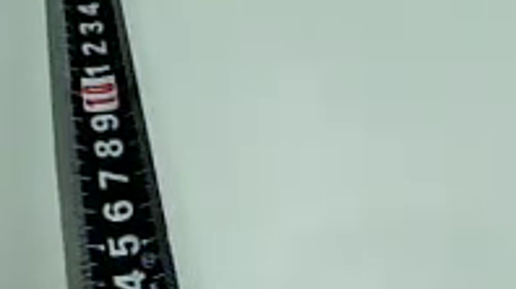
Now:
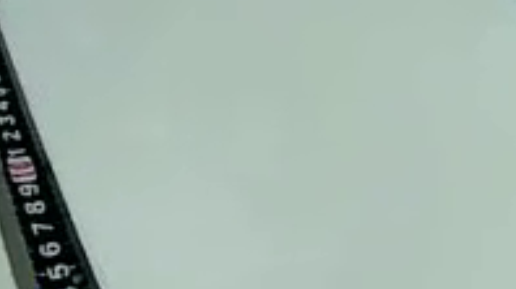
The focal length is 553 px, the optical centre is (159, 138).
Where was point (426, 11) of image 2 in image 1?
out of view
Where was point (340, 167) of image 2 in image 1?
[513, 148]
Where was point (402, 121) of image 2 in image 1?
out of view
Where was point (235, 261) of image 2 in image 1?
[365, 257]
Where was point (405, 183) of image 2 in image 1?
out of view
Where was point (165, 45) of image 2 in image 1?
out of view
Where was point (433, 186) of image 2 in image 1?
out of view
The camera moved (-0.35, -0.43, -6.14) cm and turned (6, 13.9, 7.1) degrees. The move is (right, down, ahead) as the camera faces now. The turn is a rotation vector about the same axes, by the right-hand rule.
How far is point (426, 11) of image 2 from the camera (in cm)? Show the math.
Same point in image 1: out of view, so can't triangulate
Estimated depth ~ 34.7 cm
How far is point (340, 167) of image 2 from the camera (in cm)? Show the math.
Same point in image 1: (513, 148)
Lens distortion: too large to triangulate
Estimated depth ~ 25.4 cm
